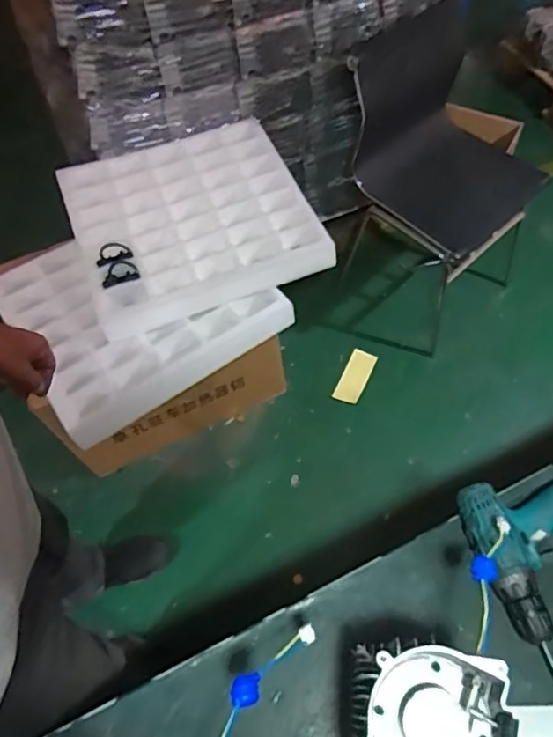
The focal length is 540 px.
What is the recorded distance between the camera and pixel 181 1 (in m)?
1.23

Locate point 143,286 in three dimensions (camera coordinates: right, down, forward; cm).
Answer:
(-28.5, -17.6, 118.1)

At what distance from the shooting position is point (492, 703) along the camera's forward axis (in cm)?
42.9

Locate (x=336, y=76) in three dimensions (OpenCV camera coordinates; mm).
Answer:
(162, -779, 1452)

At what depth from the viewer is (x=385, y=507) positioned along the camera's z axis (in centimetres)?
143.9

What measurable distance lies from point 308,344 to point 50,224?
1332 mm

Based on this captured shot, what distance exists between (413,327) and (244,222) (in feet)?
2.34

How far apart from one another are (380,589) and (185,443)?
3.310 feet

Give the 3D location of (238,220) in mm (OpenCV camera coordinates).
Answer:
(-87, -342, 1262)

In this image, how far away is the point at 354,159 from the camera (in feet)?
4.53

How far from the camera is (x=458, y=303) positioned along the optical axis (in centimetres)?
174.4

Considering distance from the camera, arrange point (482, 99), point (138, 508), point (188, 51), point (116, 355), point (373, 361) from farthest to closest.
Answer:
1. point (482, 99)
2. point (373, 361)
3. point (138, 508)
4. point (188, 51)
5. point (116, 355)

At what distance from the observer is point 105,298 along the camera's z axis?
117.7 centimetres

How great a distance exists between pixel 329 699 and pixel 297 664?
0.05 metres

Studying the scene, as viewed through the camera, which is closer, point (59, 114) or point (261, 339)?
point (261, 339)

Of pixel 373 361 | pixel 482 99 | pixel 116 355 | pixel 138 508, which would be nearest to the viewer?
pixel 116 355

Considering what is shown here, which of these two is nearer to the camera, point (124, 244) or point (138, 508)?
point (124, 244)

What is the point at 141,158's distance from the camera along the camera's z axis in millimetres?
1404

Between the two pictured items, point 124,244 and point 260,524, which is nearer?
point 124,244

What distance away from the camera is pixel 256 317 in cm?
119.2

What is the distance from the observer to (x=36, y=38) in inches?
56.16

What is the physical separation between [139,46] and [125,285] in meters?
0.57

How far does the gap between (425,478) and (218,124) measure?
110.0 cm
